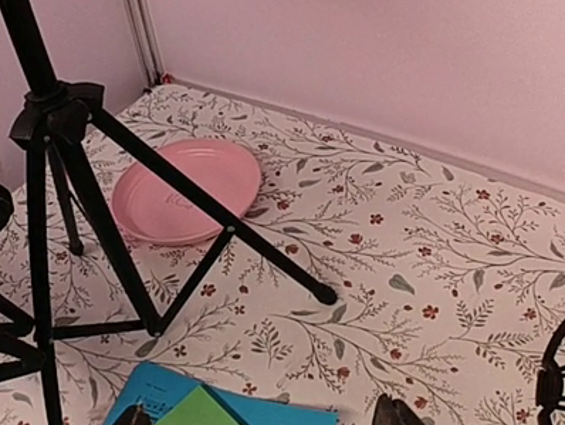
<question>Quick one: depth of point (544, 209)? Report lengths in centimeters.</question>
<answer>approximately 55 cm</answer>
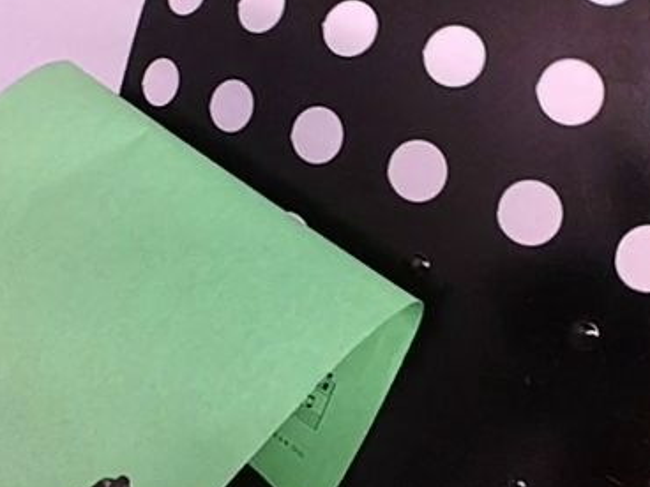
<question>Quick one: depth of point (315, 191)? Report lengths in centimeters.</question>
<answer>approximately 23 cm</answer>
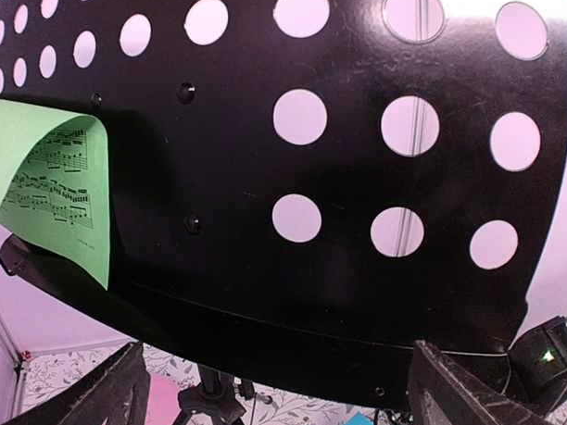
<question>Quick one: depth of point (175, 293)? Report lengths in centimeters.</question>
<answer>approximately 17 cm</answer>
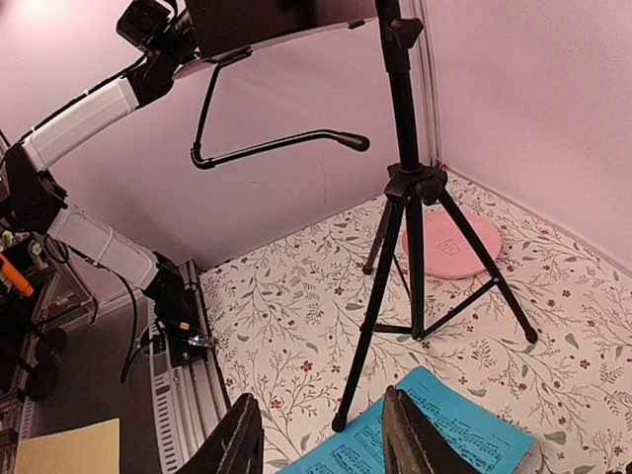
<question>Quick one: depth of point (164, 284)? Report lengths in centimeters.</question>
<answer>approximately 52 cm</answer>
